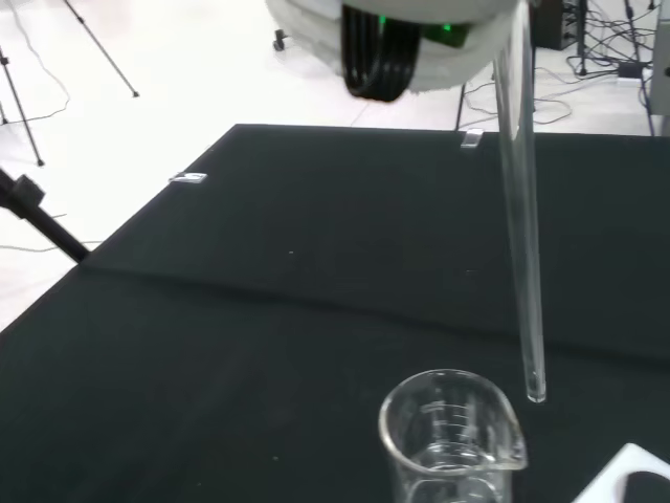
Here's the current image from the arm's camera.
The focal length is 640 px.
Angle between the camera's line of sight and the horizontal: 36°
